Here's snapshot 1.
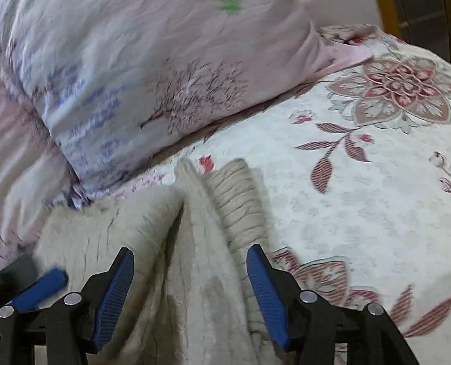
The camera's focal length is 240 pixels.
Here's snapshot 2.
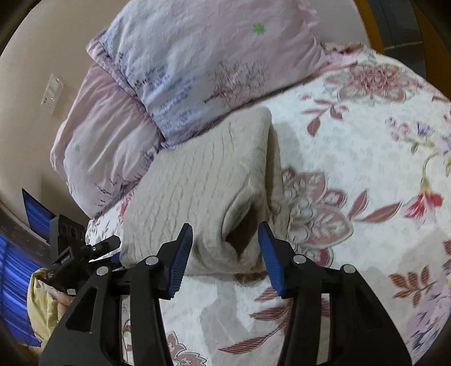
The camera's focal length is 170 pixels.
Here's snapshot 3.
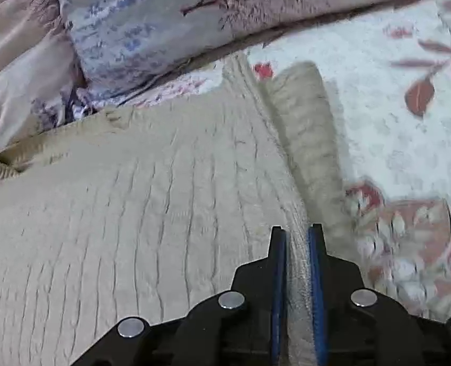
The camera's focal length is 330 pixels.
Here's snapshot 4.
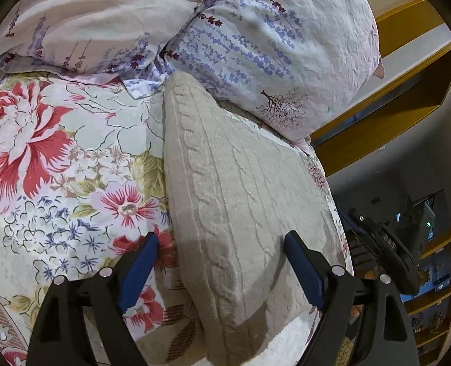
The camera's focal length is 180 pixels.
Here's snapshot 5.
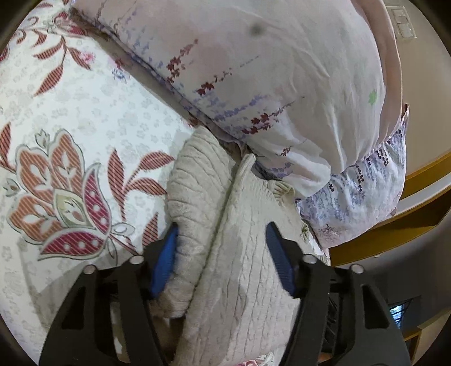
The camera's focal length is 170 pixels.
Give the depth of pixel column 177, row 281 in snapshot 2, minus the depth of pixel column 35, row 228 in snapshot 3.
-0.140 meters
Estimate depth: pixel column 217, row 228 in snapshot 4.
about 0.102 meters
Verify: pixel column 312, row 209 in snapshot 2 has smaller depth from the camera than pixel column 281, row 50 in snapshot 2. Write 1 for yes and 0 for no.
1
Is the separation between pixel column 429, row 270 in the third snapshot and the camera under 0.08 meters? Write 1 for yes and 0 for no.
0
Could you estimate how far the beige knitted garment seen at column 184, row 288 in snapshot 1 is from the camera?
about 0.149 meters
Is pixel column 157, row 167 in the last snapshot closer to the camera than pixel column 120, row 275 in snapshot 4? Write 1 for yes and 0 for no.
0
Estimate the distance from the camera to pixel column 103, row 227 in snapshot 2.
about 0.463 meters
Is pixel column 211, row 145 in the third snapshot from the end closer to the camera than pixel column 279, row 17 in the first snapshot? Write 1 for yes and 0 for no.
1
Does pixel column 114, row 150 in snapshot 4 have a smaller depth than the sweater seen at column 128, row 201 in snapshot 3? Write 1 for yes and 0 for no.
1
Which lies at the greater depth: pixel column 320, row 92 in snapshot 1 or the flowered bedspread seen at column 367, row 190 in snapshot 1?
pixel column 320, row 92 in snapshot 1
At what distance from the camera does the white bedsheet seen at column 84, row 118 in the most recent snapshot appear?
about 0.086 meters
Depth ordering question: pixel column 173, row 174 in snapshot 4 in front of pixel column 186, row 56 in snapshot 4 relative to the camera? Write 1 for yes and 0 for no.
1
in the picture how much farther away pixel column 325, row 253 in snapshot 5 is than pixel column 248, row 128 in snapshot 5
about 0.428 meters
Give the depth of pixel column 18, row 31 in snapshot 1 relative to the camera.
about 0.181 meters
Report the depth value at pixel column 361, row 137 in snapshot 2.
about 0.147 meters
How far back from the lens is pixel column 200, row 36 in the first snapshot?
about 0.217 meters
